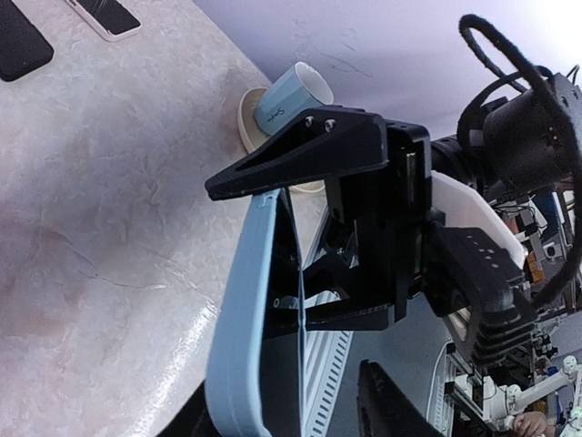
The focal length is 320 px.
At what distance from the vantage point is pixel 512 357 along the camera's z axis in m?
2.554

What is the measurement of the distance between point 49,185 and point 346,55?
0.575 meters

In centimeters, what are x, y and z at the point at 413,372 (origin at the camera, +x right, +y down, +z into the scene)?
(23.8, 30.2, 55.3)

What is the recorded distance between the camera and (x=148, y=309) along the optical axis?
270mm

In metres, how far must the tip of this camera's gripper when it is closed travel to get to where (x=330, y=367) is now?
0.348

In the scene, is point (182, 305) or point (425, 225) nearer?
point (425, 225)

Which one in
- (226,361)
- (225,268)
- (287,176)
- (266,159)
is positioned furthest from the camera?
(225,268)

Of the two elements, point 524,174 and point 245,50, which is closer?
point 524,174

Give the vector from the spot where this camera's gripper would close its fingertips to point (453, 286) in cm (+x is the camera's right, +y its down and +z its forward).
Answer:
(5.7, -2.6, 1.1)

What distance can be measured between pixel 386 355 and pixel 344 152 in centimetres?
48.7

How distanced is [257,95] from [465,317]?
481mm

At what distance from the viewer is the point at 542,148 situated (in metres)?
0.139

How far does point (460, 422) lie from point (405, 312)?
31.78 inches

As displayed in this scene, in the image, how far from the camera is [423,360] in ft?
1.969

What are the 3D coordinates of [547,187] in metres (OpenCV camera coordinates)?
(0.160, -0.020, 0.156)

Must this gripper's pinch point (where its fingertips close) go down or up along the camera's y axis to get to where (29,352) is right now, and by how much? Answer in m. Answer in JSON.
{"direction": "down", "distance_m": 0.053}

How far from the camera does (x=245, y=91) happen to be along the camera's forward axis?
51.9 centimetres

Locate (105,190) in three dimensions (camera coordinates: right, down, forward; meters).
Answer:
(-0.185, -0.028, 0.281)

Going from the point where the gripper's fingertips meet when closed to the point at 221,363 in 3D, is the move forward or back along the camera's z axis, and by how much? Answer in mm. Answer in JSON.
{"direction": "back", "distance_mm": 29}

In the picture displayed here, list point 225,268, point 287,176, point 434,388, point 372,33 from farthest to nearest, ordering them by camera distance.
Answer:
point 434,388 → point 372,33 → point 225,268 → point 287,176

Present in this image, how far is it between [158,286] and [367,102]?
557 mm

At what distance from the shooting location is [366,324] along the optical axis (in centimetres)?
16.6

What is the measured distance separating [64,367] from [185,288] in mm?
145

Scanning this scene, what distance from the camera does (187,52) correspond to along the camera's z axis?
45.0 centimetres

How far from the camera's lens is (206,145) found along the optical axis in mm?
408

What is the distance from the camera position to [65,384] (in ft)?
0.612

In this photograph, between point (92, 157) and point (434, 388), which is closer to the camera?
point (92, 157)
